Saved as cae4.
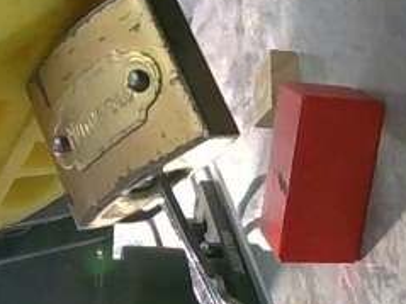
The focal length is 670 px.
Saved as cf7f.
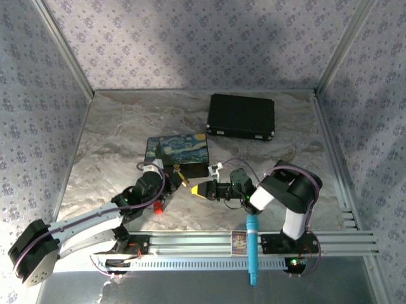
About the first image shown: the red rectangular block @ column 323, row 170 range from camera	8.8in.
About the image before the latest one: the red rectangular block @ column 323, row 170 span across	1.4in.
